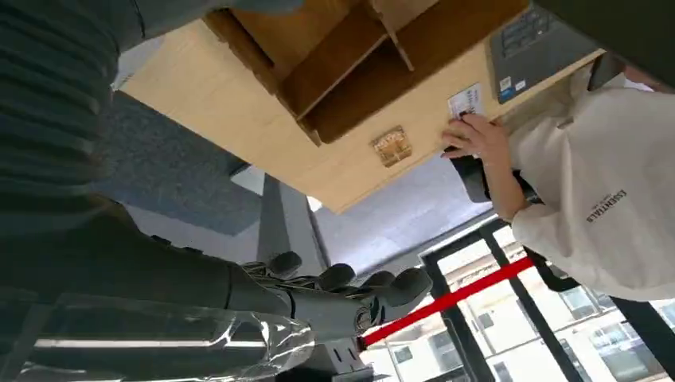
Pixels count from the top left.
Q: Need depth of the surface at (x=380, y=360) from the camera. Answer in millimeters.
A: 3824 mm
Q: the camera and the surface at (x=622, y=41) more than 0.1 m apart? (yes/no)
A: Yes
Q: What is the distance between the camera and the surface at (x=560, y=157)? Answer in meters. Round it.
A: 0.80 m
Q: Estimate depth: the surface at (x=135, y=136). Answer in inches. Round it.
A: 52 in
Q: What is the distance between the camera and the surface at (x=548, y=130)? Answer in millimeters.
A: 814 mm
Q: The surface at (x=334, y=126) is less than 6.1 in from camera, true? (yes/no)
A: No
